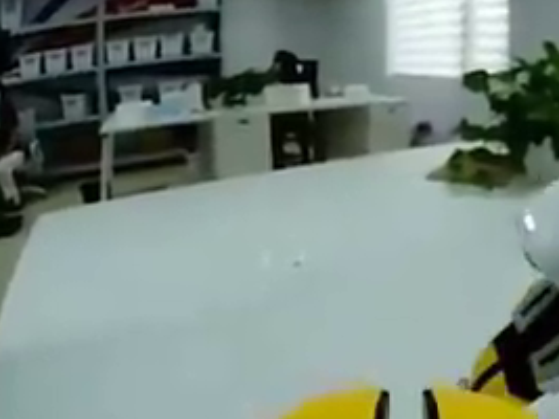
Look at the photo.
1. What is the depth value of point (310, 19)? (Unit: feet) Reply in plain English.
From the viewpoint of this photo, point (310, 19) is 18.8 ft away.
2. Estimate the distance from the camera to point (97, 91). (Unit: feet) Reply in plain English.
The photo places point (97, 91) at a depth of 16.8 ft.
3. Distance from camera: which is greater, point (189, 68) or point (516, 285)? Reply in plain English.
Of point (189, 68) and point (516, 285), the one with the larger depth is point (189, 68).
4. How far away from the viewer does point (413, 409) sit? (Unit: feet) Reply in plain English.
From the lens, point (413, 409) is about 1.2 ft away.
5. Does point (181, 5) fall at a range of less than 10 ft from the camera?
No.
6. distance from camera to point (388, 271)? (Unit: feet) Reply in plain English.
The distance from the camera to point (388, 271) comes out to 2.1 ft.
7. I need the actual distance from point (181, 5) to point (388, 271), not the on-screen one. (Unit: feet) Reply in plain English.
Measured in 3D, the distance from point (181, 5) to point (388, 271) is 18.2 ft.
